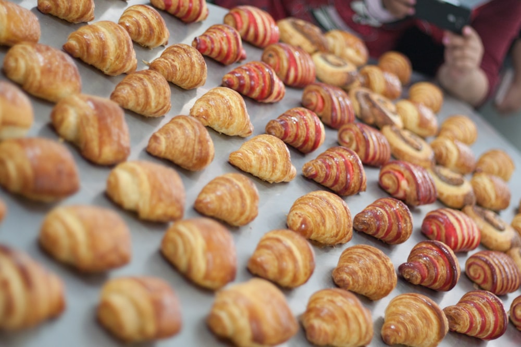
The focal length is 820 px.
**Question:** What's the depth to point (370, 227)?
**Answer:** The depth is 128.1 centimetres.

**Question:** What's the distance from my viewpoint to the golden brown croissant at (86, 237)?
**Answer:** Close to 92.0 centimetres.

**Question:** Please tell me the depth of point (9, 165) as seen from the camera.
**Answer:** Around 94.3 centimetres.

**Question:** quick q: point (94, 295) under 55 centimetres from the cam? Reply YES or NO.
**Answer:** NO

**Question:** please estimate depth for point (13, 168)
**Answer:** That's 94.2 centimetres.

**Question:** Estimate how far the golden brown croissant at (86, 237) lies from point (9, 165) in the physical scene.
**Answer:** Somewhere around 12.5 centimetres.

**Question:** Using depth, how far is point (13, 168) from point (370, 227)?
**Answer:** That's roughly 57.4 centimetres.

